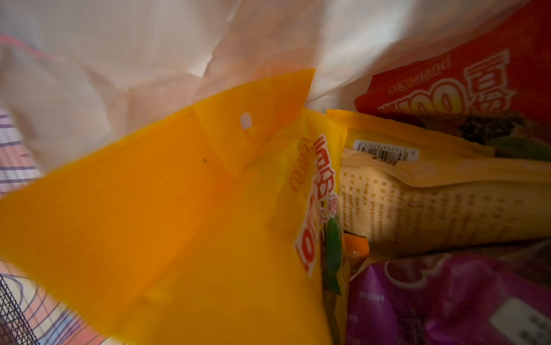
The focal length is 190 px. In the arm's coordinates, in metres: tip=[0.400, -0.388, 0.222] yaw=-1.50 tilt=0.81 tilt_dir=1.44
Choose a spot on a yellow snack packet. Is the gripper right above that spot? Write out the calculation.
Yellow snack packet: pixel (417, 206)
Where the gripper would land: (353, 213)
Error right in the picture ≈ 0.038 m
Error up in the picture ≈ 0.019 m
Picture right, in the arm's axes = (cos(yaw), sin(yaw)) = (cos(-1.50), sin(-1.50)) = (0.071, -0.997)
Picture up, in the arm's axes = (-sin(yaw), cos(yaw)) = (0.997, 0.071)
Move = error right · picture right + error up · picture up = 0.038 · (0.071, -0.997) + 0.019 · (0.997, 0.071) = (0.022, -0.037) m
New position = tip + move = (0.400, -0.388) + (0.022, -0.037) = (0.422, -0.425) m
Distance to move = √(0.022² + (-0.037)²) = 0.043 m
Lined up (within 0.02 m)? 0.043 ≥ 0.02, so no
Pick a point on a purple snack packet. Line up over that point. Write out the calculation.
Purple snack packet: pixel (458, 298)
Where the gripper would land: (353, 213)
Error right in the picture ≈ 0.064 m
Error up in the picture ≈ -0.003 m
Picture right, in the arm's axes = (cos(yaw), sin(yaw)) = (cos(-1.50), sin(-1.50)) = (0.071, -0.997)
Picture up, in the arm's axes = (-sin(yaw), cos(yaw)) = (0.997, 0.071)
Move = error right · picture right + error up · picture up = 0.064 · (0.071, -0.997) + (-0.003) · (0.997, 0.071) = (0.002, -0.064) m
New position = tip + move = (0.400, -0.388) + (0.002, -0.064) = (0.402, -0.452) m
Distance to move = √(0.002² + (-0.064)²) = 0.064 m
Lined up to begin with (within 0.02 m)? 0.064 ≥ 0.02, so no
